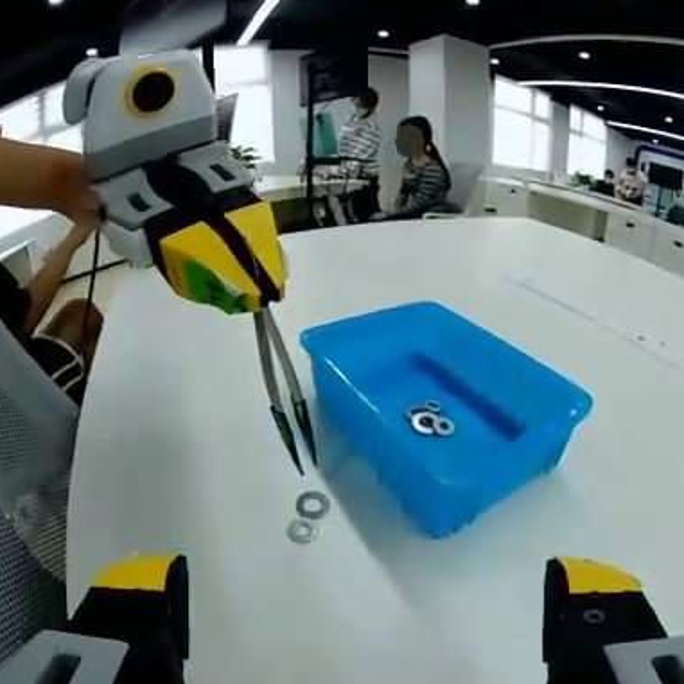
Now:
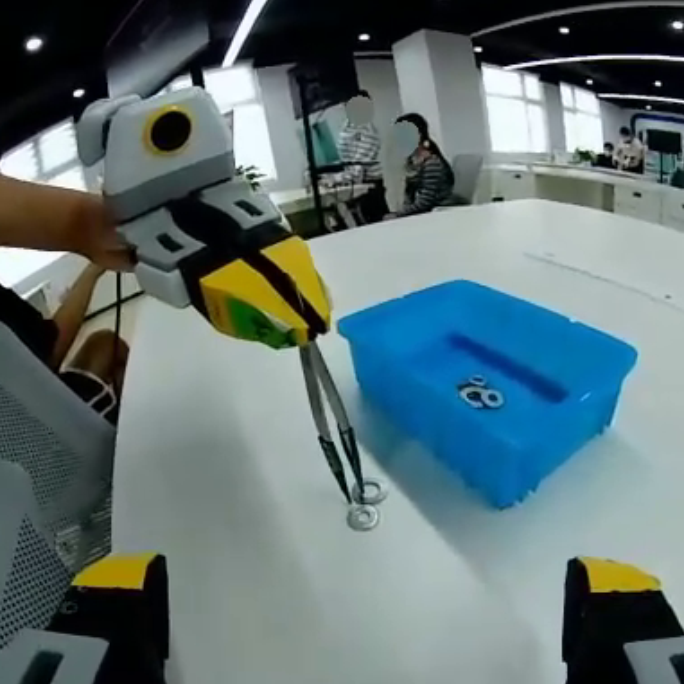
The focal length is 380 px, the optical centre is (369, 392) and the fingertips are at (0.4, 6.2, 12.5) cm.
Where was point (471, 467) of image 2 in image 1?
[410, 494]
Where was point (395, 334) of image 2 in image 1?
[358, 350]
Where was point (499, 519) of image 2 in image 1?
[433, 548]
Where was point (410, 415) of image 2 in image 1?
[360, 433]
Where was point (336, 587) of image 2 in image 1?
[271, 595]
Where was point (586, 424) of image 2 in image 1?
[531, 463]
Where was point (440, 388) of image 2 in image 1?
[392, 411]
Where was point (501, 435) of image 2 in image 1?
[438, 471]
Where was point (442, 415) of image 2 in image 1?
[389, 439]
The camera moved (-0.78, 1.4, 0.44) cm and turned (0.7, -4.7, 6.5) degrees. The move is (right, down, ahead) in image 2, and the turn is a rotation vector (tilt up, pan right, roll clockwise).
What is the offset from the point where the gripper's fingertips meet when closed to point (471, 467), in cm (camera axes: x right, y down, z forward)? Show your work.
In image 1: (410, 494)
Lens distortion: small
Corrected for the turn = (410, 494) rotated by (-0.7, 4.7, -6.5) degrees = (454, 493)
Disparity in y = 493 - 467 = 26 px
Pixels from centre = 493 - 392 = 101 px
Depth = (focal length * move down - pixels from centre * move ahead) / disparity = (380 * 1.4 - 101 * 0.44) / 26 = (532 - 44.44) / 26 = 487.56 / 26 = 18.8 cm
Right of the camera ~ 5.2 cm
Down from the camera ~ 3.9 cm
From the fingertips = (right, down, depth) - fingertips = (5.2, 3.9, 18.8) - (0.4, 6.2, 12.5) = (4.8, -2.3, 6.3) cm
Between the fingers? no
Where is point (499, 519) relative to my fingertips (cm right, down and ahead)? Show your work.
In image 1: (433, 548)
Lens distortion: large, but it has little effect on this depth
Corrected for the turn = (433, 548) rotated by (-0.7, 4.7, -6.5) degrees = (484, 546)
Disparity in y = 546 - 519 = 27 px
Pixels from centre = 546 - 392 = 154 px
Depth = (focal length * move down - pixels from centre * move ahead) / disparity = (380 * 1.4 - 154 * 0.44) / 27 = (532 - 67.76) / 27 = 464.24 / 27 = 17.2 cm
Right of the camera ~ 6.4 cm
Down from the camera ~ 6.3 cm
From the fingertips = (right, down, depth) - fingertips = (6.4, 6.3, 17.2) - (0.4, 6.2, 12.5) = (6.0, 0.1, 4.7) cm
Between the fingers? no
